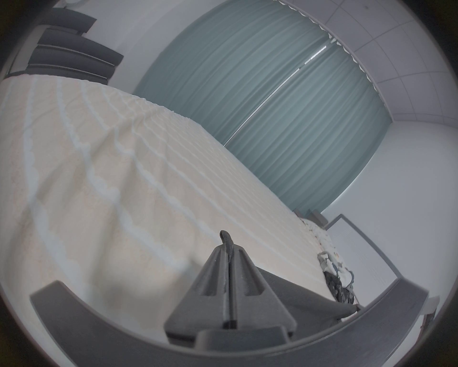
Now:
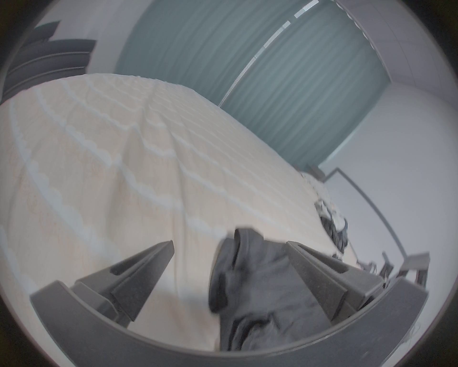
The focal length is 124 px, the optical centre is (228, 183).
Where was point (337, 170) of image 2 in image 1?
[341, 217]
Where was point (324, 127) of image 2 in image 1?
[328, 172]
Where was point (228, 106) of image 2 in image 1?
[232, 146]
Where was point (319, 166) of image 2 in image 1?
[322, 213]
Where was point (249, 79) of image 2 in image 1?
[256, 121]
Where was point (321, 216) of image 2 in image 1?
[325, 271]
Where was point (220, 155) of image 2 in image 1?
[204, 201]
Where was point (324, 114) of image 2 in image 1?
[328, 159]
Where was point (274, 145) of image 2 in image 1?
[276, 189]
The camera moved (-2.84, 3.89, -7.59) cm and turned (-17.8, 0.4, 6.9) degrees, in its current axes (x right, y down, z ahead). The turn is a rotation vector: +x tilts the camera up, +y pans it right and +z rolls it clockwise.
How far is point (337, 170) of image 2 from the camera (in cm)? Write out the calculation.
In image 1: (341, 217)
Lens distortion: too large to triangulate
Estimated depth ~ 137.1 cm
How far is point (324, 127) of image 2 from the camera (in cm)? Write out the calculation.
In image 1: (328, 172)
Lens distortion: too large to triangulate
Estimated depth ~ 129.2 cm
